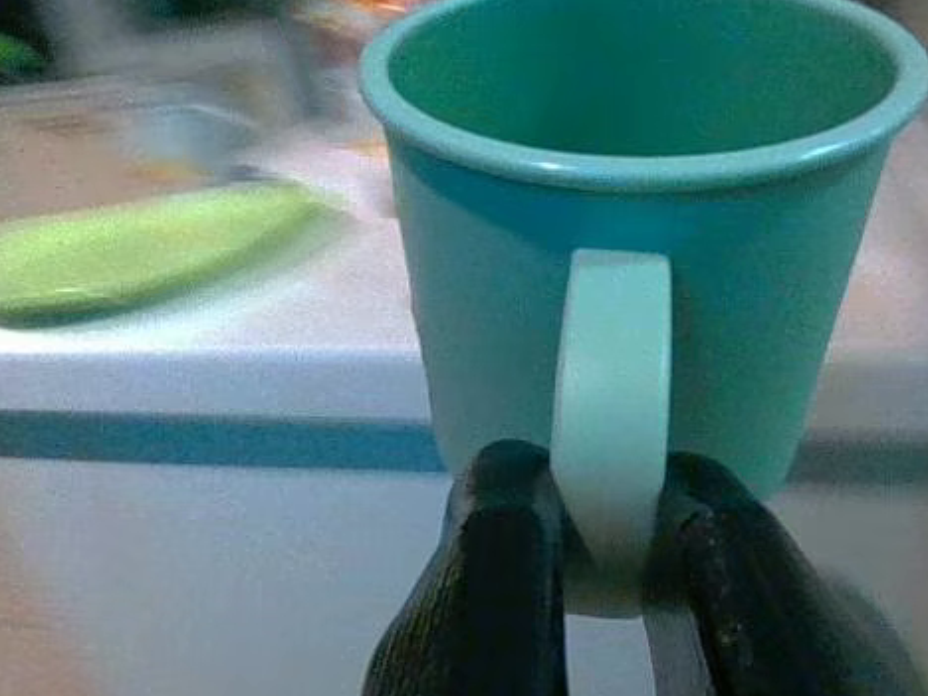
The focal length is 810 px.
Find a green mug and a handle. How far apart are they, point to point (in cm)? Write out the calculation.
Green mug: at (679, 161), depth ~ 9.2 cm
Handle: at (607, 453), depth ~ 8.3 cm
Gap across the image ~ 3.4 cm
Depth gap = 9.2 - 8.3 = 0.9 cm
Distance = sqrt(gap across the image**2 + depth gap**2) = sqrt(3.4**2 + 0.9**2) = 3.5 cm
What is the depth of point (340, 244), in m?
0.48
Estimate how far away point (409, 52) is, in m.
0.13
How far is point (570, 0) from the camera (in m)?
0.15
